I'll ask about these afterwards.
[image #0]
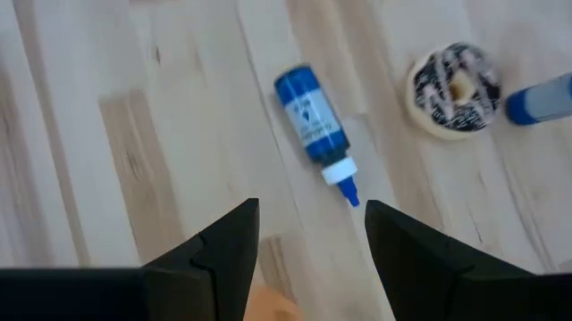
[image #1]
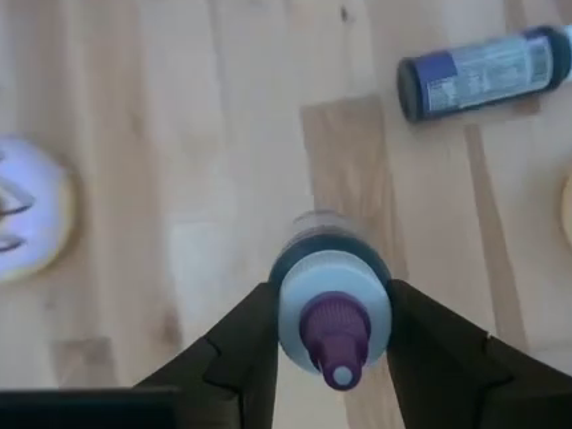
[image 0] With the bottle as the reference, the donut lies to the right in the picture.
